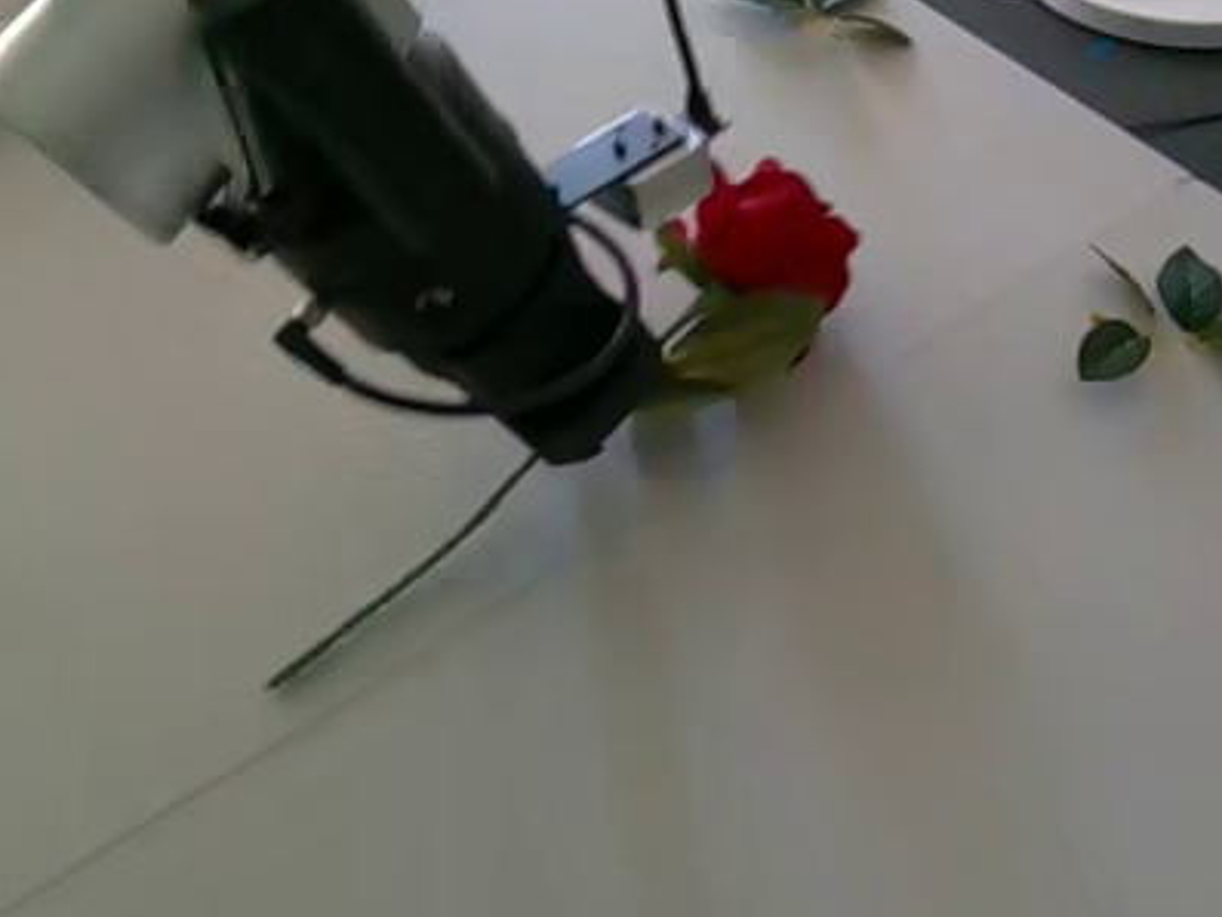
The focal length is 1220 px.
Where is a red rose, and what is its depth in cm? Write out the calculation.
Pixel: (771, 229)
Edges: (733, 287), (820, 200)
Apparent size = √((820 − 733)² + (287 − 200)²) = 123 px
Physical size ≈ 5.2 cm
Distance from the camera = focal length × physical size ÷ apparent size = 1220 × 5.2 ÷ 123 = 51.6 cm
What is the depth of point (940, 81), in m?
0.696
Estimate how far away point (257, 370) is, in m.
0.582
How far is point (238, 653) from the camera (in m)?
0.485
